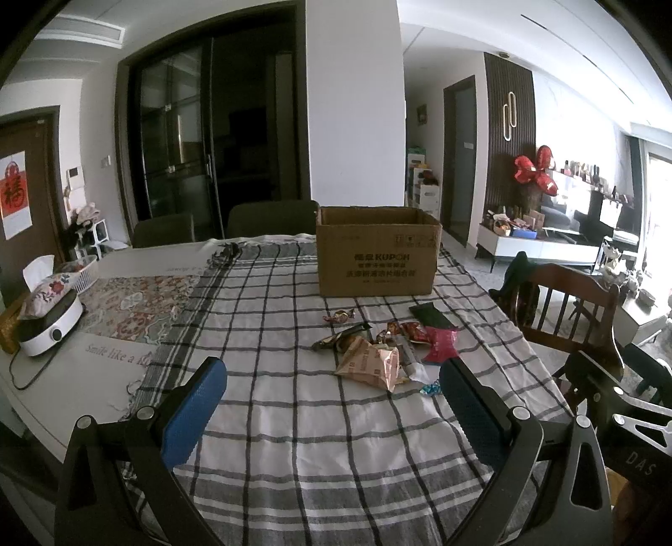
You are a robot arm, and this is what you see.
Distance of the point at (431, 120) from the lens?
The camera is 3.24 m from the point at (431, 120).

From the camera's point of view, is the point at (243, 372) or the point at (407, 84) farther away?
The farther one is the point at (407, 84).

Camera-to-point at (516, 223) range?
Approximately 2.00 m.

How do the point at (292, 142) and the point at (432, 196) compare, which is closer to the camera?
I'd say the point at (292, 142).

how far away is the point at (309, 193) from the camera in this shot
I'd estimate 1.52 m.

